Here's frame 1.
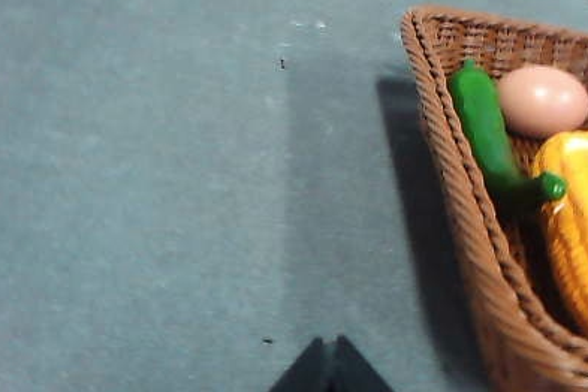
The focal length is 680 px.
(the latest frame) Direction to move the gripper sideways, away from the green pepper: left.
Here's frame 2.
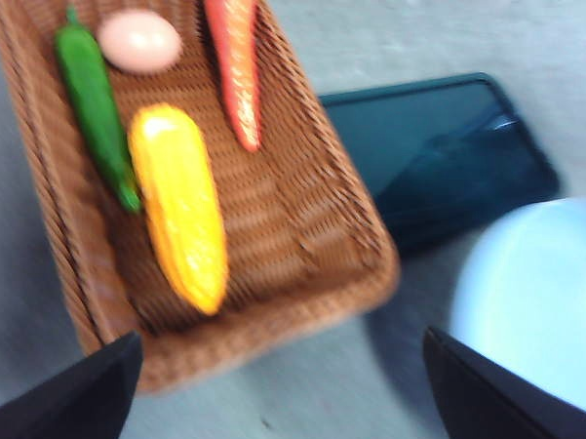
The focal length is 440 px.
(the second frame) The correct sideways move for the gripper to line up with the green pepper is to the left.
